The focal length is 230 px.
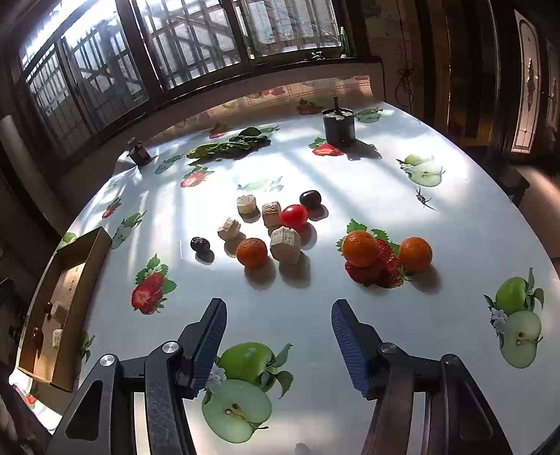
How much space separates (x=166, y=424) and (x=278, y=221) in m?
0.234

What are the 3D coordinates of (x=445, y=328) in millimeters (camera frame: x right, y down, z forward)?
(138, 81, 137)

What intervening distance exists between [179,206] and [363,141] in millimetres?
347

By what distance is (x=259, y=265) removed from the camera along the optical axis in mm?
232

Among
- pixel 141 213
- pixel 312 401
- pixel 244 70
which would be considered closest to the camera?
pixel 312 401

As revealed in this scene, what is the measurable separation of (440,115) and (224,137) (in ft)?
3.791

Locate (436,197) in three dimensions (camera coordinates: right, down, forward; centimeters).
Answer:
(20.0, -4.2, 24.1)

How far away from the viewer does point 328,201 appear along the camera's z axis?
0.919 ft

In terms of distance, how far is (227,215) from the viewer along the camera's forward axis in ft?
1.003

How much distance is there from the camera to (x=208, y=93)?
3.501 feet

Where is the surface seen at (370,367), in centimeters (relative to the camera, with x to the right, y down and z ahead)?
(3.2, 4.8, 6.4)

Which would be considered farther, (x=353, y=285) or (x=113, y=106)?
(x=113, y=106)

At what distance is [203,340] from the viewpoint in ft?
0.253

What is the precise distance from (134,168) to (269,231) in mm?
629

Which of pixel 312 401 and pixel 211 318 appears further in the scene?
pixel 312 401

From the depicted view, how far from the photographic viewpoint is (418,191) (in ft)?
0.848

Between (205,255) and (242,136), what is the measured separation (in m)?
0.297

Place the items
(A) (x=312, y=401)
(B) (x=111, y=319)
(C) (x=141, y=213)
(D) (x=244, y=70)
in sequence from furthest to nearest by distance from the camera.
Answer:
1. (D) (x=244, y=70)
2. (C) (x=141, y=213)
3. (B) (x=111, y=319)
4. (A) (x=312, y=401)

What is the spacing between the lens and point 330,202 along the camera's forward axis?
278 millimetres

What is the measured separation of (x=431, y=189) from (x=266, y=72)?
44.40 inches

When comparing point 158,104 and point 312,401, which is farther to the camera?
point 158,104

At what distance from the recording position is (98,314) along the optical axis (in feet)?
0.741

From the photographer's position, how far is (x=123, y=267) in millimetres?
283
